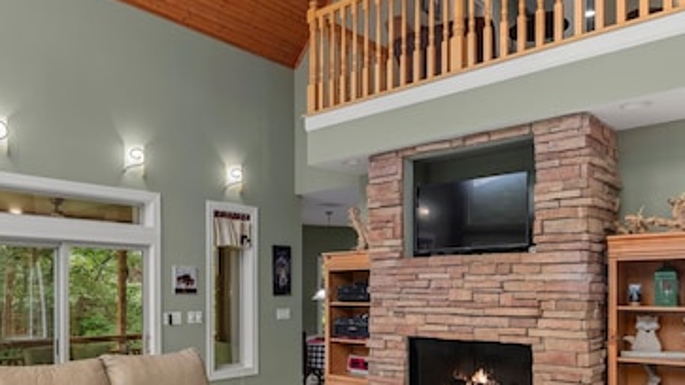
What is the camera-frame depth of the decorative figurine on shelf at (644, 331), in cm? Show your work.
Opposite edges: (642, 314), (642, 353)
True size across the line of sight ≈ 25.7 cm
Apparent size = 353 − 314 = 39 px
Focal length ≈ 660 px
Depth = focal length × true size ÷ apparent size = 660 × 25.7 ÷ 39 = 434.9 cm
